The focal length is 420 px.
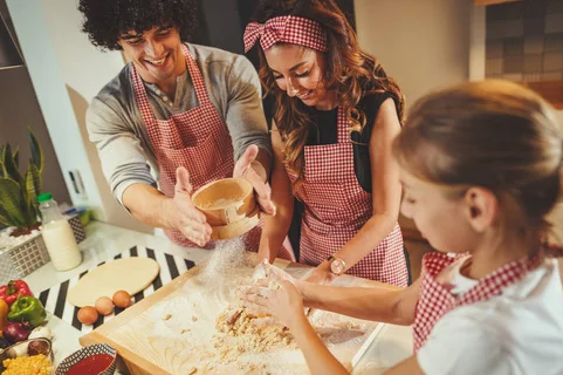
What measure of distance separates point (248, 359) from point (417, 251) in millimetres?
2649

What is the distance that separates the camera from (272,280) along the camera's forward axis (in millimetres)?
1211

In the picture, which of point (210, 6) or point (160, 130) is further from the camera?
point (210, 6)

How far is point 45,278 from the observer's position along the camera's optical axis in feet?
6.33

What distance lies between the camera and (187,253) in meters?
1.86

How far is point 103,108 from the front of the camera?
1.65 meters

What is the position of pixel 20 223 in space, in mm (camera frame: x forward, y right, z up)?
(2069, -1254, -173)

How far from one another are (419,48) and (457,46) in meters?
0.28

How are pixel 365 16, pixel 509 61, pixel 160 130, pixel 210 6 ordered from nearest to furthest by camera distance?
pixel 160 130, pixel 210 6, pixel 509 61, pixel 365 16

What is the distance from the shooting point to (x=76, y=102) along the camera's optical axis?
2.31 metres

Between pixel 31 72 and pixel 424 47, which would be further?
pixel 424 47

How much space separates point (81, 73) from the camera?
2.30 metres

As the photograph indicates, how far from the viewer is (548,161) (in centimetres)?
61

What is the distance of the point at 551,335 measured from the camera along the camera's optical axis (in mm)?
621

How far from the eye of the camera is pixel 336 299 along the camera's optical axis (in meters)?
1.16

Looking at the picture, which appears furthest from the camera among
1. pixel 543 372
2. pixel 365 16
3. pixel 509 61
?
pixel 365 16

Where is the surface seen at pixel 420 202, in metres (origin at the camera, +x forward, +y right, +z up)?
(0.70, 0.24, -0.03)

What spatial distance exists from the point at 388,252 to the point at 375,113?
53 centimetres

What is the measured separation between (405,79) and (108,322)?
2.82 metres

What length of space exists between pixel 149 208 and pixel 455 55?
8.32ft

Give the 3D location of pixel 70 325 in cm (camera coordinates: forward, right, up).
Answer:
(151, -75, -49)

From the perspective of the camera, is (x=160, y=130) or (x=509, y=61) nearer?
(x=160, y=130)

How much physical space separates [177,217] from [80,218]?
1306 mm
